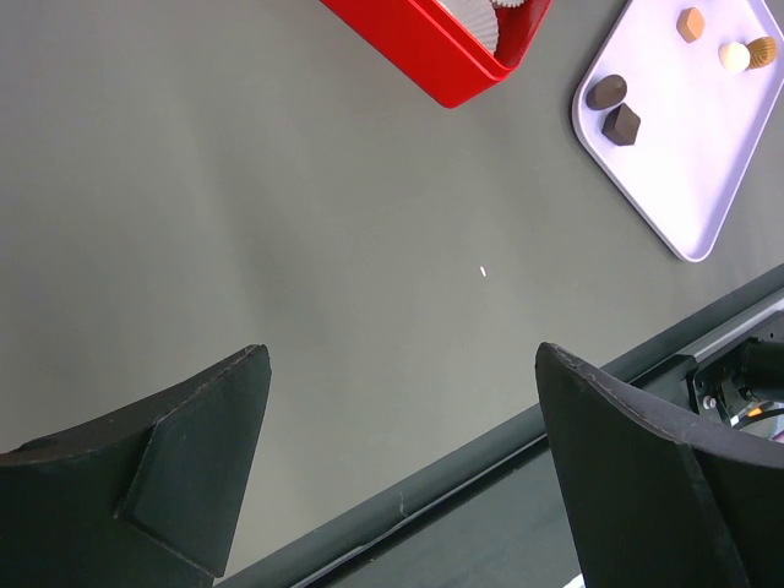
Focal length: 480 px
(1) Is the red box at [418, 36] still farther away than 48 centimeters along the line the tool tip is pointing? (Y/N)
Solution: N
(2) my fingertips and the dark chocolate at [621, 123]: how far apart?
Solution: Close to 35.5 centimeters.
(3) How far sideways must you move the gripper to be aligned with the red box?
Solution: My estimate is 0.9 centimeters to the right.
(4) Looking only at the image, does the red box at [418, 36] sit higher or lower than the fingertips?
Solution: In the image, the red box at [418, 36] appears higher than the fingertips.
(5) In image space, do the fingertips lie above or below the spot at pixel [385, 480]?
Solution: The fingertips appear above the spot at pixel [385, 480] in the picture.
